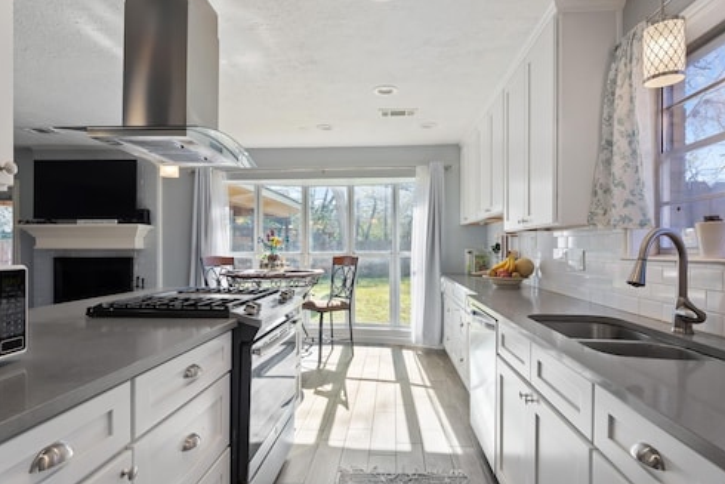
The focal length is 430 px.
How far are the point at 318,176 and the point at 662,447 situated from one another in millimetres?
4782

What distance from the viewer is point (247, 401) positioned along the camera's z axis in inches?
67.7

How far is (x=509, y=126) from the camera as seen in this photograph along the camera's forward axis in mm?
2949

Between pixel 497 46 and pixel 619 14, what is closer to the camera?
pixel 619 14

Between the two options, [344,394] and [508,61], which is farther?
[344,394]

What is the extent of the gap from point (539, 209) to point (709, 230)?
893 millimetres

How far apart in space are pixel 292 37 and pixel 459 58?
1.07 meters

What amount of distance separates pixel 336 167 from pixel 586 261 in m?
3.41

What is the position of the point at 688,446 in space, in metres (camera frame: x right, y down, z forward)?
(0.54, 0.34, 0.67)

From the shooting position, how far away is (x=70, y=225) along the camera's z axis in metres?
5.38

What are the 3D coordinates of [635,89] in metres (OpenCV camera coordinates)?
(1.17, -0.65, 1.85)

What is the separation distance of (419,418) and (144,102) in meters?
2.52

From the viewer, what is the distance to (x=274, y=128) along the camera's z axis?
179 inches

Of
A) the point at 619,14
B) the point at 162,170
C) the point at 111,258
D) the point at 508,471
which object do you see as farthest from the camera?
the point at 111,258

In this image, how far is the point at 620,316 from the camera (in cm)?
187

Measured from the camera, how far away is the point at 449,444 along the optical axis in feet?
8.32

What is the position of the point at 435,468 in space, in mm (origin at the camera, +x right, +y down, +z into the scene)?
(400, 1234, 2248)

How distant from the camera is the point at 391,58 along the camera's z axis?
9.46ft

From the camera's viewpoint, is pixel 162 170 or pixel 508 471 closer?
pixel 508 471

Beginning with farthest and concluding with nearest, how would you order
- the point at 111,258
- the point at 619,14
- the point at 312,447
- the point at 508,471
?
the point at 111,258 → the point at 312,447 → the point at 619,14 → the point at 508,471

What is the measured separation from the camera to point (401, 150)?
526cm

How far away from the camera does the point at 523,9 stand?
2274mm

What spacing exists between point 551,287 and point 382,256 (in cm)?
277
